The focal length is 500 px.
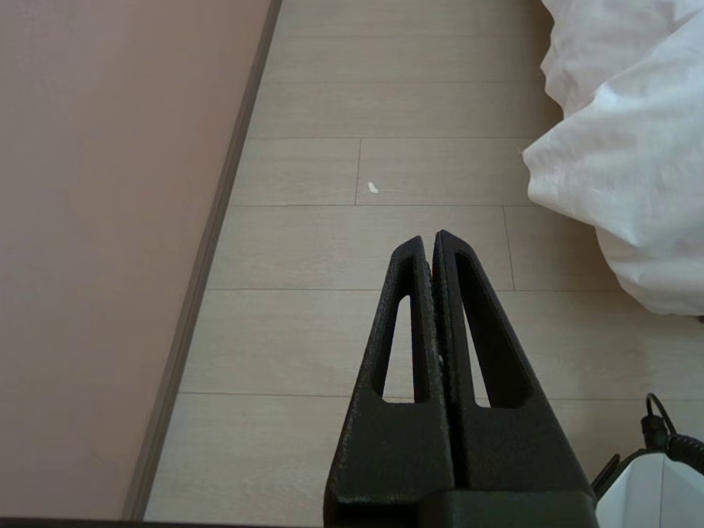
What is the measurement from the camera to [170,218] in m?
0.818

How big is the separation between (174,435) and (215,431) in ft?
0.212

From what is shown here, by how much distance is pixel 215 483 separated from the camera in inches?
29.27

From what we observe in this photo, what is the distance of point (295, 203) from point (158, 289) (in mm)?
342

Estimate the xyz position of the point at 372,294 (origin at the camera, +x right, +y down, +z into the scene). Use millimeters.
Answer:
(38, 54, 894)

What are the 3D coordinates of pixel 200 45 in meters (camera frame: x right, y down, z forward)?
(-0.268, -0.390, 0.920)

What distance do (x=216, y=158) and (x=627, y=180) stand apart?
0.746m

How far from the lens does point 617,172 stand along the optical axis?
1.622ft

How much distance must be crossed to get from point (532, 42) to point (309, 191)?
737 millimetres

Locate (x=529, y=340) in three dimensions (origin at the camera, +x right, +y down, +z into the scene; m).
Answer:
(0.296, 0.128, 0.810)

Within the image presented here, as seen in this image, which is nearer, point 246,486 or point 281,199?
point 246,486

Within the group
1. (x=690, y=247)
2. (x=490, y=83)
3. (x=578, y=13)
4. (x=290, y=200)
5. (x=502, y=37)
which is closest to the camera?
(x=690, y=247)

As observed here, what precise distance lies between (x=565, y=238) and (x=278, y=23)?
0.986m

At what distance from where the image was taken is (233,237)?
3.220ft

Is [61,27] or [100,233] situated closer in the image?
[61,27]

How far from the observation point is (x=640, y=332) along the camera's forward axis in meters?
0.792

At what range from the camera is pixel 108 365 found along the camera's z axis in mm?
659

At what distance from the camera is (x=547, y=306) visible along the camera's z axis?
0.839 meters

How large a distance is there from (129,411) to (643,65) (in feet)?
2.466

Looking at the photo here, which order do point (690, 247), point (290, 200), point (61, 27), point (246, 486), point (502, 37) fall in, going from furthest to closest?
point (502, 37)
point (290, 200)
point (246, 486)
point (61, 27)
point (690, 247)

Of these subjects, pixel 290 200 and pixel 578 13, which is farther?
pixel 290 200

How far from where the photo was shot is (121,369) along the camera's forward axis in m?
0.690

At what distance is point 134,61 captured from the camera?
71.4 centimetres
